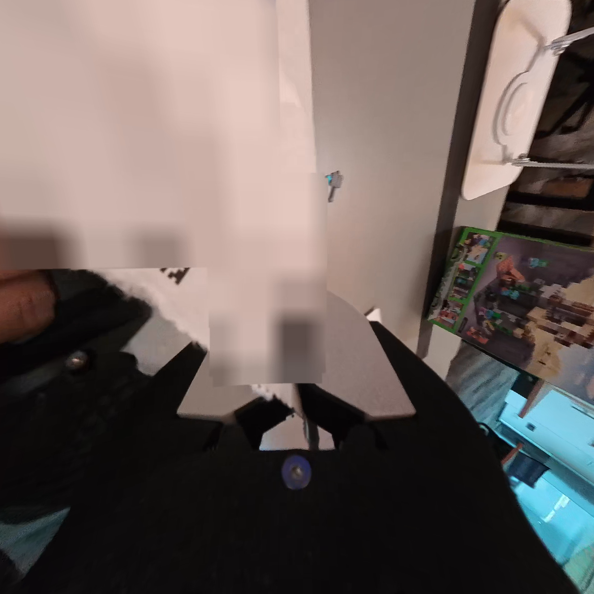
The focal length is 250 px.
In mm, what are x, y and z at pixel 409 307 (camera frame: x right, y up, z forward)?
(210, -20, 468)

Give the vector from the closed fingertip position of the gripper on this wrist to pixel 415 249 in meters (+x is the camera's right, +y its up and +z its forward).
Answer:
(0.190, 0.068, 0.258)

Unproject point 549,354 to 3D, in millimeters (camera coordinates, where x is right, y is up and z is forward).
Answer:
(372, -85, 367)

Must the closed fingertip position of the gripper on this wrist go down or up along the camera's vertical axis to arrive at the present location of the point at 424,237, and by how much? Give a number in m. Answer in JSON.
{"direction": "up", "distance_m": 0.087}

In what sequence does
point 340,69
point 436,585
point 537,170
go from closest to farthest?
point 436,585 → point 340,69 → point 537,170

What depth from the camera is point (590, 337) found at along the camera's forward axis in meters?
0.333

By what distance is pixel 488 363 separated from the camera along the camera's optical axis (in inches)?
134.39

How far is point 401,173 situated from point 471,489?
349 millimetres

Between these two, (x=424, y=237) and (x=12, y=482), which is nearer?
(x=12, y=482)

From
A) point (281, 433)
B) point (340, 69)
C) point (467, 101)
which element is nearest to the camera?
point (340, 69)

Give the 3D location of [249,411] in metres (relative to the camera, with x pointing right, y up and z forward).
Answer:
(-0.012, -0.030, 0.065)

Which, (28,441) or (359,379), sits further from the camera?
(28,441)

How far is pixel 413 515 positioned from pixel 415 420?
0.022 m

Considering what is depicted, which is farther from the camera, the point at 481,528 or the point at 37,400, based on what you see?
the point at 37,400

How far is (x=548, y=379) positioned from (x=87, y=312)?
56.1cm

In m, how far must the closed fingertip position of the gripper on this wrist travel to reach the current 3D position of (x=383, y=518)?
0.112

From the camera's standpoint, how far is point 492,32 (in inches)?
11.71

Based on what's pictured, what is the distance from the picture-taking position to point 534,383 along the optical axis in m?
1.590

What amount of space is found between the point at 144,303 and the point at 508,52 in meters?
0.522

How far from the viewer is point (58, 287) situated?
0.399 ft

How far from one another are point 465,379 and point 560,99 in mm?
2822

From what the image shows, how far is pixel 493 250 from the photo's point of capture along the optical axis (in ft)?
1.339

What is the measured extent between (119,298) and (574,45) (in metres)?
2.651

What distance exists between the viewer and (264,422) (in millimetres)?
72

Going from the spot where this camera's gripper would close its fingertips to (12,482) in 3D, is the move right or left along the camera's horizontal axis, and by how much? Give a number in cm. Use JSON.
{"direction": "left", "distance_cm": 25.1}

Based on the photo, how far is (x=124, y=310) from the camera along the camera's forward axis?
0.182 metres

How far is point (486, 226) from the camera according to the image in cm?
48.2
